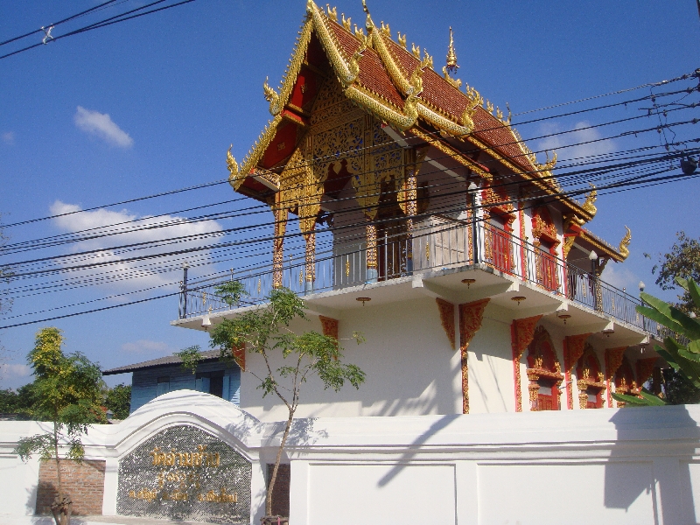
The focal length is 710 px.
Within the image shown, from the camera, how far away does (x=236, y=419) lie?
1076 cm

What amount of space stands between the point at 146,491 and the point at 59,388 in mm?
2208

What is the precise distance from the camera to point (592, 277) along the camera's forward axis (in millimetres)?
15000

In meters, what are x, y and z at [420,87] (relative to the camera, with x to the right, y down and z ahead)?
(1.13, -2.82, 11.42)

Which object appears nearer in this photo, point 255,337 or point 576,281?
point 255,337

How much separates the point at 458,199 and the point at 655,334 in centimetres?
748

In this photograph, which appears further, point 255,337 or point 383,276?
point 383,276

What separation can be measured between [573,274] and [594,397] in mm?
3705

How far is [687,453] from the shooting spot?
7.16 m

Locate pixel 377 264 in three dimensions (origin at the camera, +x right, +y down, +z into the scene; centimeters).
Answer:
(48, 4, 1248)

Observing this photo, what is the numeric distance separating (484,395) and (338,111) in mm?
5913

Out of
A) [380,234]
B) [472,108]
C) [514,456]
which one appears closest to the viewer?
[514,456]

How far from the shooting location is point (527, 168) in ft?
48.3

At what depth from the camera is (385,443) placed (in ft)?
29.9

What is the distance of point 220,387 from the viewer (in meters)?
20.1

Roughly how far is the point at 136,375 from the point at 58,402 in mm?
11163

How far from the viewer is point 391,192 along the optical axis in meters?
12.7

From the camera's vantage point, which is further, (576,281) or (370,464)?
(576,281)

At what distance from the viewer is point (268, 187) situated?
14508 mm

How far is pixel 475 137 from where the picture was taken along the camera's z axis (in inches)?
494

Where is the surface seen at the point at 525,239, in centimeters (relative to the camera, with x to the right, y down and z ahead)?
(359, -47, 1455)

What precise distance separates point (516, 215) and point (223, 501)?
793 centimetres

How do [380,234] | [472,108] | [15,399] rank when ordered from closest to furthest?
[472,108], [380,234], [15,399]
